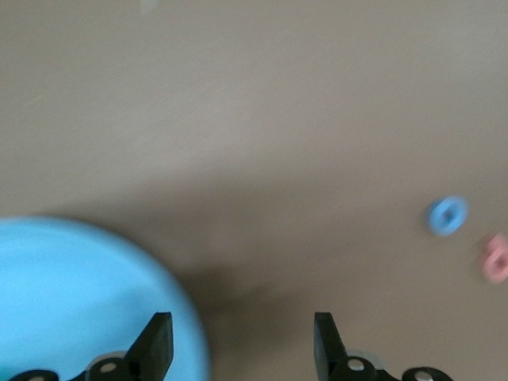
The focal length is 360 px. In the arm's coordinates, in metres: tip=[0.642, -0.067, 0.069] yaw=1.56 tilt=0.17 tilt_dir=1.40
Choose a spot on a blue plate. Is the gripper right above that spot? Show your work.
Blue plate: pixel (62, 292)
Where the gripper would land: (230, 271)
Error right in the picture ≈ -0.105 m
Error up in the picture ≈ -0.003 m
Picture right, in the arm's axes = (cos(yaw), sin(yaw)) = (cos(1.56), sin(1.56)) = (0.011, 1.000)
Picture up, in the arm's axes = (-sin(yaw), cos(yaw)) = (-1.000, 0.011)
Move = error right * picture right + error up * picture up = -0.105 * (0.011, 1.000) + (-0.003) * (-1.000, 0.011) = (0.002, -0.105) m
Goal = tip + move = (0.642, -0.067) + (0.002, -0.105) = (0.644, -0.172) m
Length of the move = sqrt(0.002^2 + (-0.105)^2) = 0.105 m
Lined up (within 0.02 m)? 0.105 >= 0.02, so no
